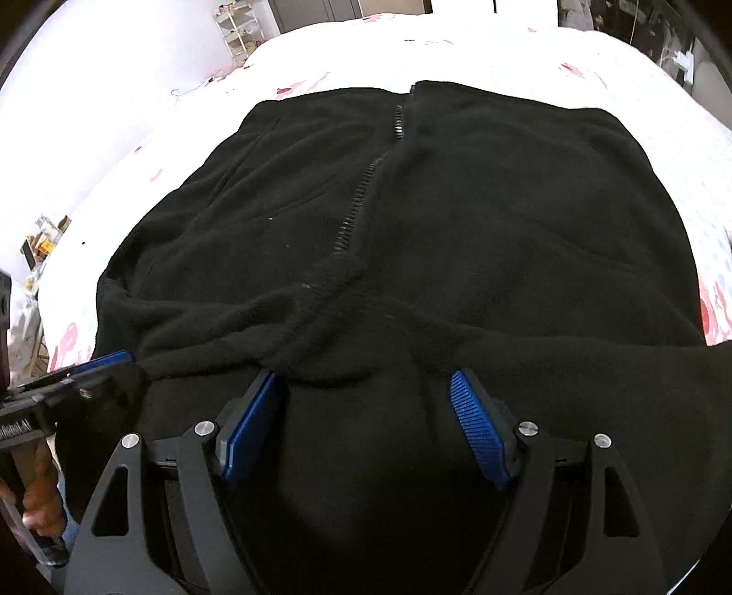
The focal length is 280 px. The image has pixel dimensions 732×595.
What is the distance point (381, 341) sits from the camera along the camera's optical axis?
0.120 meters

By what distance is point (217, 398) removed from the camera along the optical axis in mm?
117

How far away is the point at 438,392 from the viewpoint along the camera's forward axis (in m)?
0.109

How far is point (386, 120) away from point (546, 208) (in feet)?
0.461

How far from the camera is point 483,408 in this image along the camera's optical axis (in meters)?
0.081

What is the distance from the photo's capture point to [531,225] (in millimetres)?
129

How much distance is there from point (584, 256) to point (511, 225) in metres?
0.045

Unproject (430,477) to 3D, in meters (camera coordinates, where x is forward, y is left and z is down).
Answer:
(0.090, -0.025, 0.066)

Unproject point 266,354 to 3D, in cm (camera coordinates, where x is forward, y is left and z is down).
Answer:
(11.8, 4.3, 2.4)

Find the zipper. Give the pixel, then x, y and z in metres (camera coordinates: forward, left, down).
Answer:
(362, 192), at (0.152, 0.000, -0.061)

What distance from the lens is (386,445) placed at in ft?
0.319

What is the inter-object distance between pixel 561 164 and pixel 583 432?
0.165 m

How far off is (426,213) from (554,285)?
0.076 m

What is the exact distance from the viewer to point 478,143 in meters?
0.164

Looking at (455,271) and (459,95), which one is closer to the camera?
(455,271)

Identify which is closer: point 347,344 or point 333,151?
point 347,344

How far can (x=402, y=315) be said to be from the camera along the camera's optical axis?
0.405 feet

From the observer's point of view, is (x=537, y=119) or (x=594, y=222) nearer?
(x=594, y=222)
